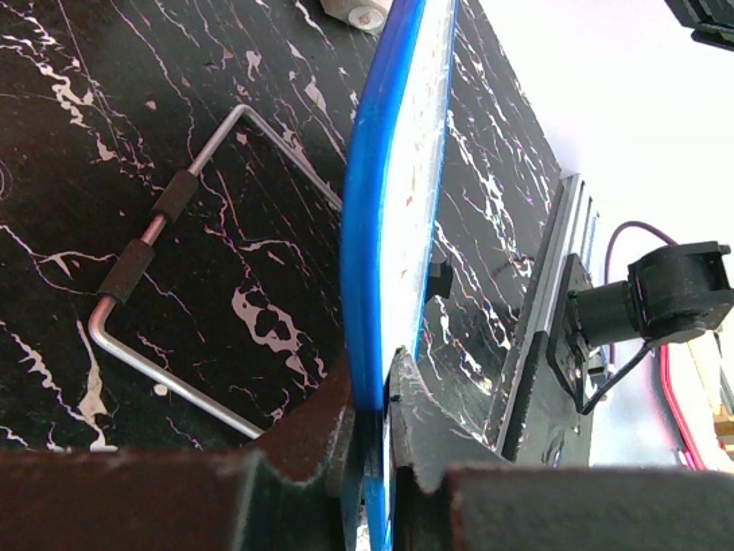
Q1. Distance between the surface at 426,307 and the surface at 317,150 please
[A] 58mm
[B] 126mm
A1. B

Q2. Estimate depth: the surface at 657,262.
[A] 255mm
[B] 983mm
[C] 130mm
[D] 501mm
A2. D

Q3. is the surface at 540,142 more distant from the lens than the surface at 317,150
[A] Yes
[B] No
A3. A

